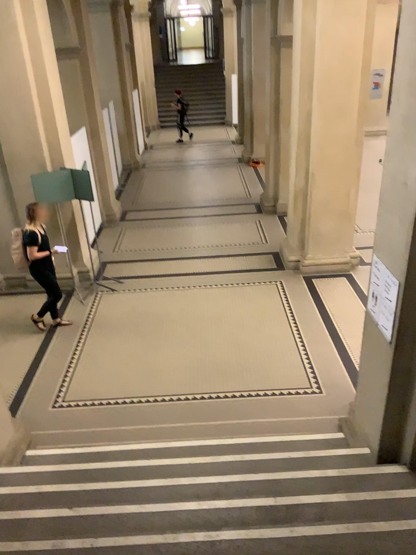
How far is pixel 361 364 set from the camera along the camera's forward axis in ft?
11.0

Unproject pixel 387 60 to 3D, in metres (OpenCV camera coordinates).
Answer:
(1.07, -1.24, 2.72)

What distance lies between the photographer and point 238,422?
167 inches

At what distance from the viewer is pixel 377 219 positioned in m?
3.07

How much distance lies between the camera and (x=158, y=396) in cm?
469

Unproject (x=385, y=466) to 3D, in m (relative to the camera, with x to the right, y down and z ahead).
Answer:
(1.26, 1.37, 3.25)

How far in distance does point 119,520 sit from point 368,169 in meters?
2.68

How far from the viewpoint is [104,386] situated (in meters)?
4.89

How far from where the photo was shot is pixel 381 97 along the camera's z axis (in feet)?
9.27

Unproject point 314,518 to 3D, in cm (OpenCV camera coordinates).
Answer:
(62, 142, 266)

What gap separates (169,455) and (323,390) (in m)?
1.79

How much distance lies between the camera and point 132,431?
165 inches

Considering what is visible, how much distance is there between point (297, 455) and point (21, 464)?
213 cm

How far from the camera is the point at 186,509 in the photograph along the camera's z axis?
2.79 metres

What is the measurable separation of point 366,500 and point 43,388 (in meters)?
3.41

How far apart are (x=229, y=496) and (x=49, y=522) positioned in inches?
42.7

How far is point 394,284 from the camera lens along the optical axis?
9.66 feet
